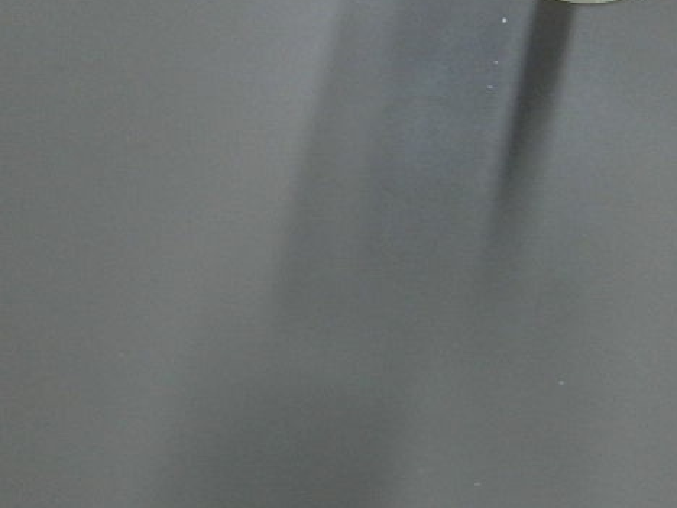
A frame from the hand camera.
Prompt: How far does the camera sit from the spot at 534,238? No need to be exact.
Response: It's 39 cm away.

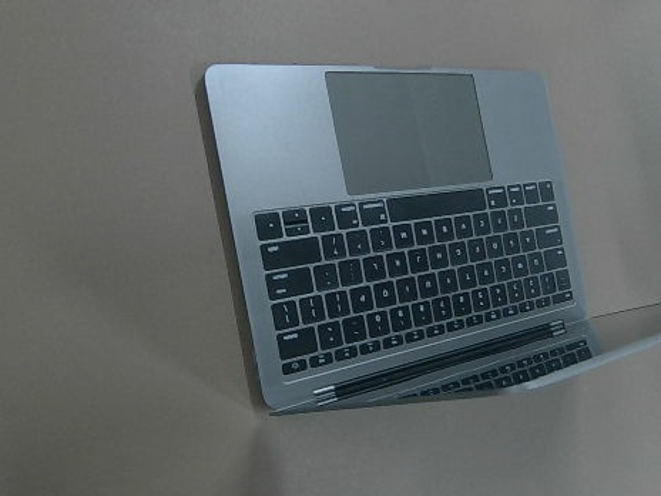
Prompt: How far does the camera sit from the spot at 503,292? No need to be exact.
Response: It's 50 cm away.

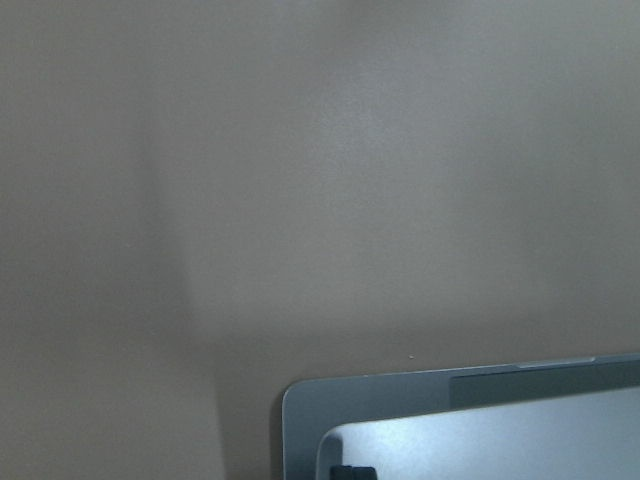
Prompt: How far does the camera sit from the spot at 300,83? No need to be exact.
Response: It's 24 cm away.

